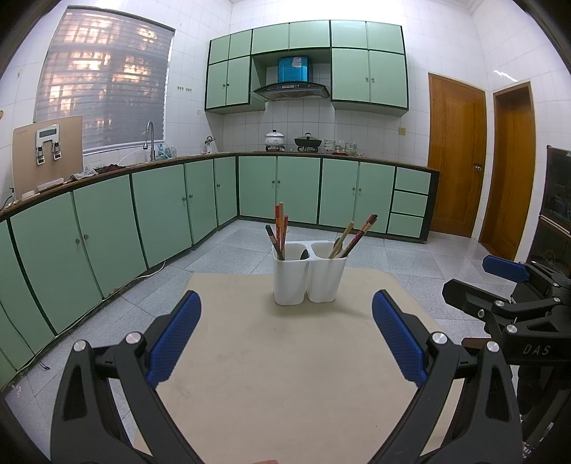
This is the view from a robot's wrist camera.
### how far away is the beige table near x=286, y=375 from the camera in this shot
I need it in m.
Estimated at 0.299 metres.

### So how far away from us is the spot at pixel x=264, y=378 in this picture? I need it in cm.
29.2 centimetres, roughly.

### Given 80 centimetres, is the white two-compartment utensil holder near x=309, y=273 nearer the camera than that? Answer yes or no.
yes

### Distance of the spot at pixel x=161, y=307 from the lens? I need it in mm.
Close to 1079 millimetres.

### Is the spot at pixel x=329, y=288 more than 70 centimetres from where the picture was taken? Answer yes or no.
no

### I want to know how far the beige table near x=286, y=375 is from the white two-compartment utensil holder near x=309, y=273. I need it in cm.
~20.5 centimetres

